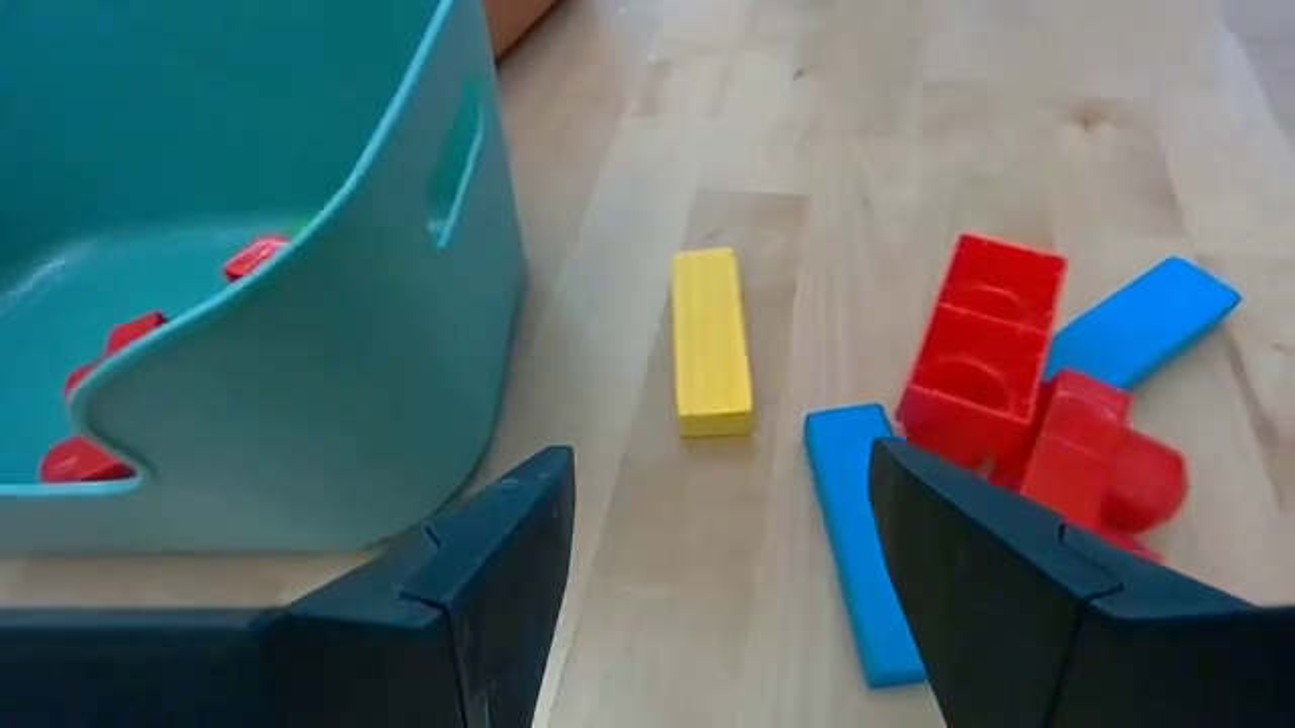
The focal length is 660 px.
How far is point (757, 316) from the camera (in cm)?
24.2
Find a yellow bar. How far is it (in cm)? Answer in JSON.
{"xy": [711, 338], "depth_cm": 22.0}
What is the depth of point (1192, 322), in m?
0.20
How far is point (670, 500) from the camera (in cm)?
20.3
